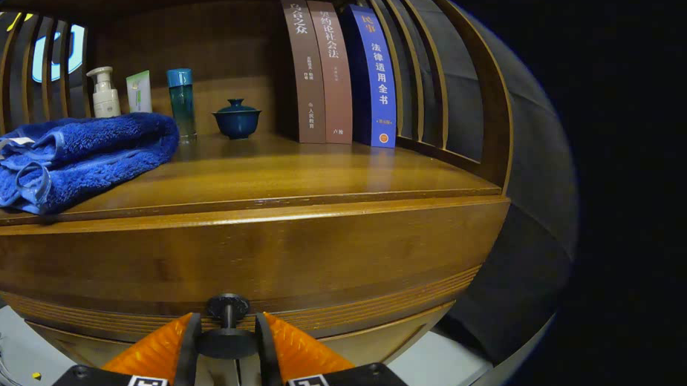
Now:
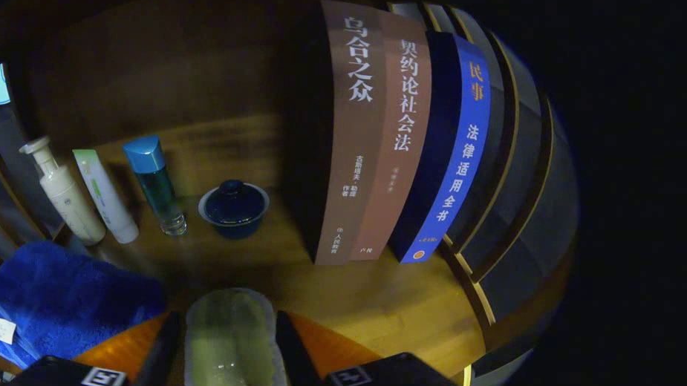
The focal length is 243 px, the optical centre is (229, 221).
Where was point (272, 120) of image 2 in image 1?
[265, 80]
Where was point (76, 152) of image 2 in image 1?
[129, 78]
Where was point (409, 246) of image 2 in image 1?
[371, 128]
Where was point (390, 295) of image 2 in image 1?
[366, 151]
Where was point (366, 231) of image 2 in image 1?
[331, 112]
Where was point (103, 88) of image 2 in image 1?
[153, 55]
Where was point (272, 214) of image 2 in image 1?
[268, 134]
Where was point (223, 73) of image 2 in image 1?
[234, 51]
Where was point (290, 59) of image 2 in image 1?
[276, 44]
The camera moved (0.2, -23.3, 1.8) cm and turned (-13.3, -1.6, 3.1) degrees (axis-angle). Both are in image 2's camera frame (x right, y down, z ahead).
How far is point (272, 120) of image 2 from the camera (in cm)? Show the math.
Match in image 1: (265, 80)
Lens distortion: too large to triangulate
Depth ≈ 27.3 cm
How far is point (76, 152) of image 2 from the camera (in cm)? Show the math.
Match in image 1: (129, 78)
Lens distortion: too large to triangulate
Depth ≈ 22.2 cm
